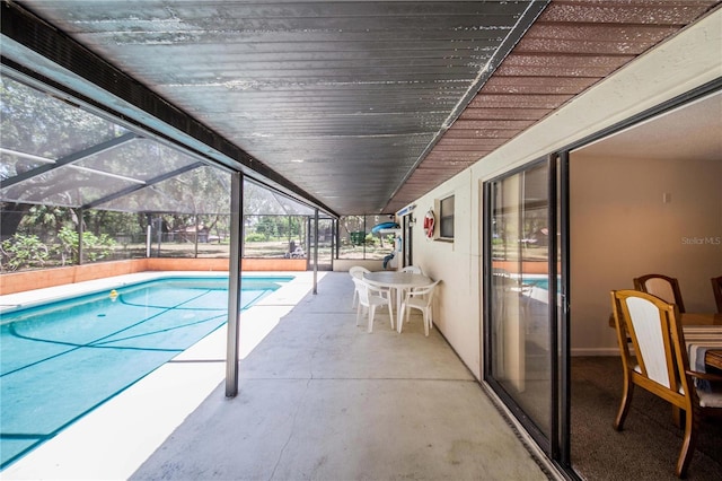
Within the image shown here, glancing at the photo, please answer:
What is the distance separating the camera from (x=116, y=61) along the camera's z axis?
1119 mm

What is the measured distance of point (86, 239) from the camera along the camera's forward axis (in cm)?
880

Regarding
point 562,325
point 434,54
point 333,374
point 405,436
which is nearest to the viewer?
point 434,54

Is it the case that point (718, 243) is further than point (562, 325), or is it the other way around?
point (718, 243)

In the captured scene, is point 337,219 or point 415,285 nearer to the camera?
point 415,285

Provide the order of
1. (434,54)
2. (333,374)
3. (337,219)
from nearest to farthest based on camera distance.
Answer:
(434,54) → (333,374) → (337,219)

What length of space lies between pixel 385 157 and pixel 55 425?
12.0 ft

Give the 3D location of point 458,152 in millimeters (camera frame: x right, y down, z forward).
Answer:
(873, -783, 2434)

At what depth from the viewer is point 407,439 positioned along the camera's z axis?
196cm

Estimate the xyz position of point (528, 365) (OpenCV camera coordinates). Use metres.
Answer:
(1.33, 0.99, 2.16)

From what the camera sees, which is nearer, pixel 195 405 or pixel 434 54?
pixel 434 54

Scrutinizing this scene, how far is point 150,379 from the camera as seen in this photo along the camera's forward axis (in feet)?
9.12

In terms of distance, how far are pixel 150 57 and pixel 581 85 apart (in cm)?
194

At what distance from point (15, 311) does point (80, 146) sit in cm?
366

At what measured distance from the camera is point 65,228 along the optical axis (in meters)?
8.23

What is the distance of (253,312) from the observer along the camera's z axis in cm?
539

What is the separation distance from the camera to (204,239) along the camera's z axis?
1156 cm

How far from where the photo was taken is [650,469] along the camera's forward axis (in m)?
1.70

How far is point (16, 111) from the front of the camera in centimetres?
358

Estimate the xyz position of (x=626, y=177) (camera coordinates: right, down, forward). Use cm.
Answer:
(317, -75, 325)

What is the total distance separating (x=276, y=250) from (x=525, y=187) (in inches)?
425

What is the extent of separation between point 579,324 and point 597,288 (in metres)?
0.48

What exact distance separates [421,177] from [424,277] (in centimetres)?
208
